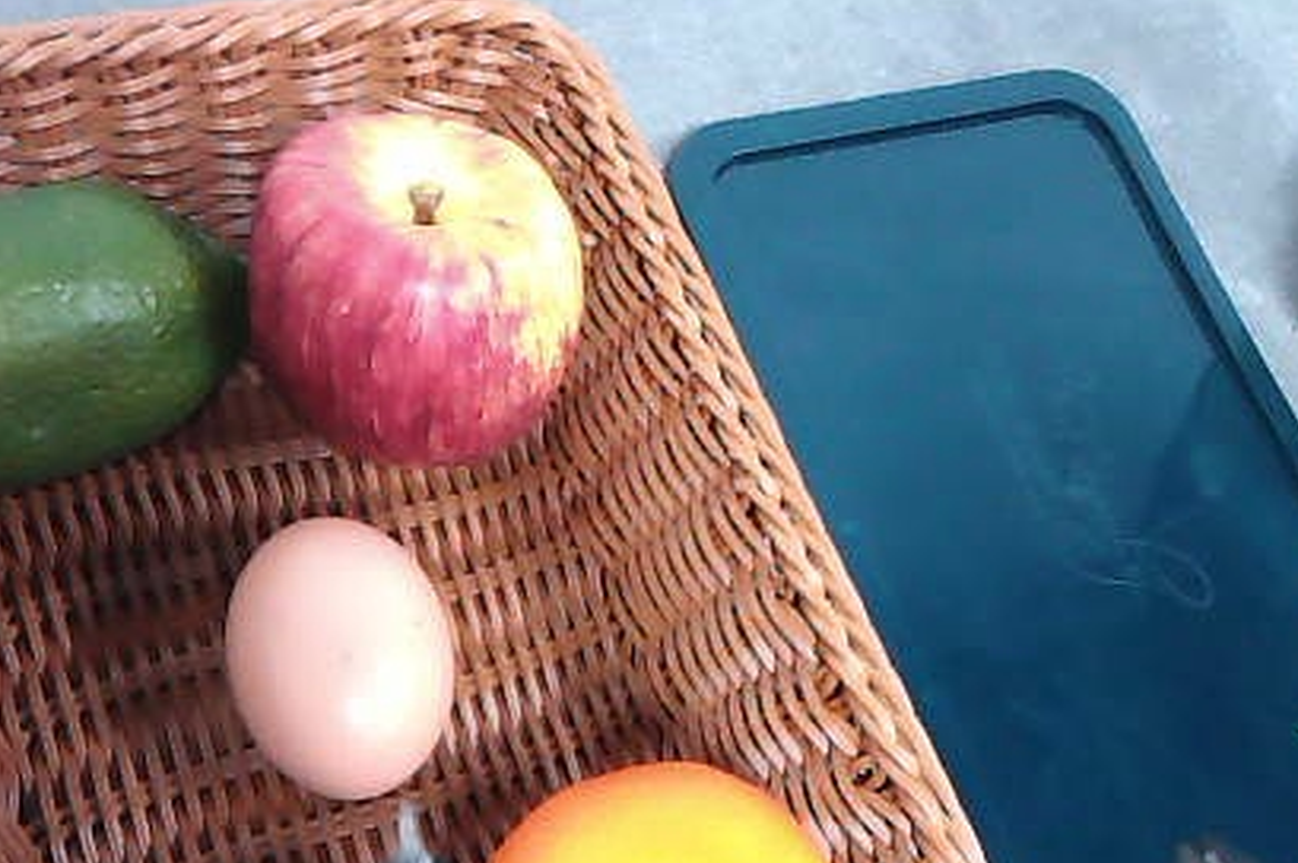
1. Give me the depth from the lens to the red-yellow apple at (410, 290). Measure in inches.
11.4 in
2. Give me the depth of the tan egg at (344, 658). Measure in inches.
11.2 in
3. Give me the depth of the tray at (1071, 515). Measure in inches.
16.2 in
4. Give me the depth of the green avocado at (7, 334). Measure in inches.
11.0 in
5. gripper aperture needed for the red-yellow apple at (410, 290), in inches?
2.7 in
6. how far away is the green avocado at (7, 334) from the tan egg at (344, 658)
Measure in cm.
8.9 cm
